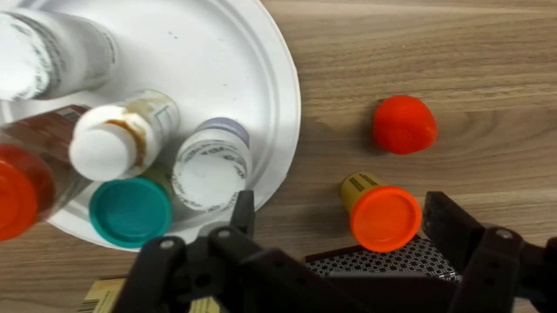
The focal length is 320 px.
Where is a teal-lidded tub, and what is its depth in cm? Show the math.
Location: (131, 212)
Opposite edges: (89, 220), (171, 207)
Size in the image = √((171 − 89)² + (220 − 207)²) = 83 px
True size ≈ 5.1 cm
Depth = focal length × true size / size in the image = 320 × 5.1 / 83 = 19.7 cm
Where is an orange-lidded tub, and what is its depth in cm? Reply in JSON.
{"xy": [383, 217], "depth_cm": 23.1}
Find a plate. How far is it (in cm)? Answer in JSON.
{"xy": [208, 56], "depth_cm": 23.1}
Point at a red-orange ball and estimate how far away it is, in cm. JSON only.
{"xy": [404, 124], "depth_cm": 22.2}
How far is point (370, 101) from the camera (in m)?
0.26
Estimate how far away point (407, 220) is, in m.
0.23
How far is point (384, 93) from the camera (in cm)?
25.6
